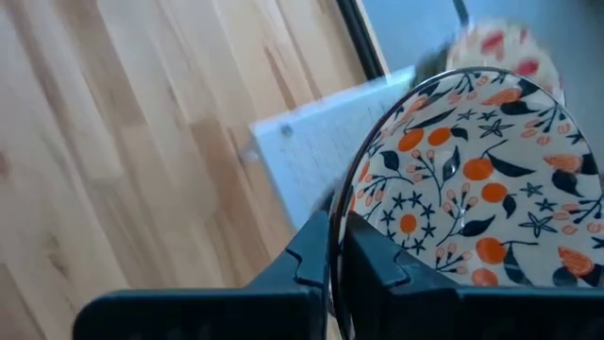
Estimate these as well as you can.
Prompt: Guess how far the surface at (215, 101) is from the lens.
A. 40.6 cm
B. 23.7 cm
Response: A. 40.6 cm

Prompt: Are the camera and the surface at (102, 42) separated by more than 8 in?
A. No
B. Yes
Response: B. Yes

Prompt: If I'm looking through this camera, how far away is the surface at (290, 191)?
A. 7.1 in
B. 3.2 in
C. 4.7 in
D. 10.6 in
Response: D. 10.6 in

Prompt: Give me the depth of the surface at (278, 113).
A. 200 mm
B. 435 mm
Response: B. 435 mm

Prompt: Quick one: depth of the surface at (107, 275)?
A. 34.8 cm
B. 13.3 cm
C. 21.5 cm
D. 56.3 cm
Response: A. 34.8 cm

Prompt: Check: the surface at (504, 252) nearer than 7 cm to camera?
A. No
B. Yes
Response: A. No

